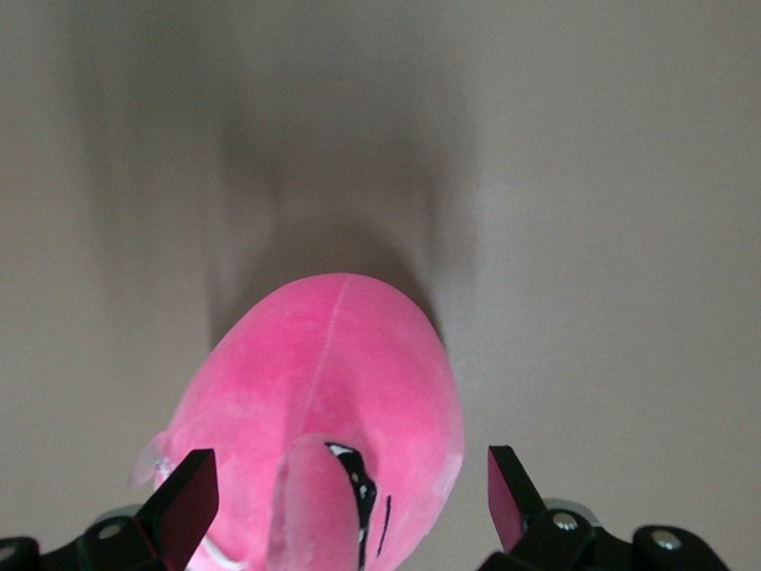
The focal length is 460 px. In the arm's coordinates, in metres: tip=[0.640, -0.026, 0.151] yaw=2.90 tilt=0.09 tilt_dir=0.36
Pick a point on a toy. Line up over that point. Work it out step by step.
Toy: at (334, 381)
Where the gripper would land: (359, 426)
Offset right in the picture ≈ -0.012 m
Offset up in the picture ≈ 0.015 m
Picture right, in the arm's axes = (cos(yaw), sin(yaw)) = (cos(2.90), sin(2.90)) = (-0.971, 0.239)
Picture up, in the arm's axes = (-sin(yaw), cos(yaw)) = (-0.239, -0.971)
Move = offset right × picture right + offset up × picture up = -0.012 × (-0.971, 0.239) + 0.015 × (-0.239, -0.971) = (0.008, -0.017) m
Goal = tip + move = (0.640, -0.026) + (0.008, -0.017) = (0.648, -0.043) m
Length of the move = √(0.008² + (-0.017)²) = 0.019 m
Lined up to begin with (within 0.02 m)? 0.019 < 0.02, so yes
